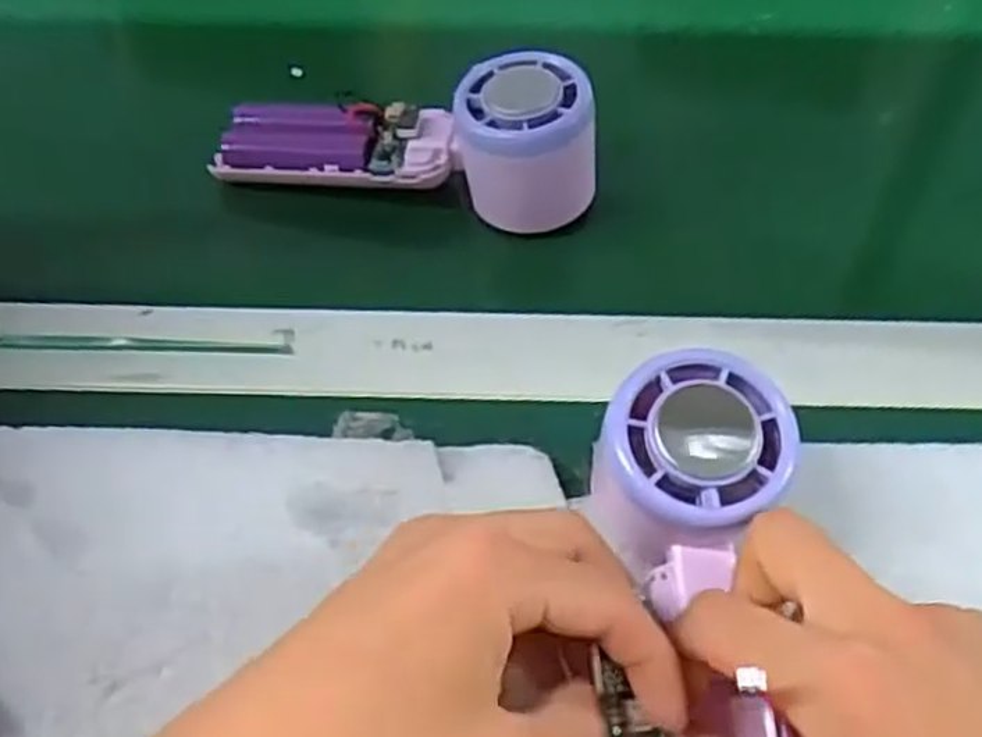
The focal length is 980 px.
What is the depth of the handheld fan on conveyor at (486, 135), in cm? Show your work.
Endpoints: (207, 164), (596, 162)
Actual size ≈ 16.6 cm
Size in pixels = √((596 − 207)² + (164 − 162)²) = 389 px
Distance = focal length × actual size / size in pixels = 980 × 16.6 / 389 = 41.8 cm
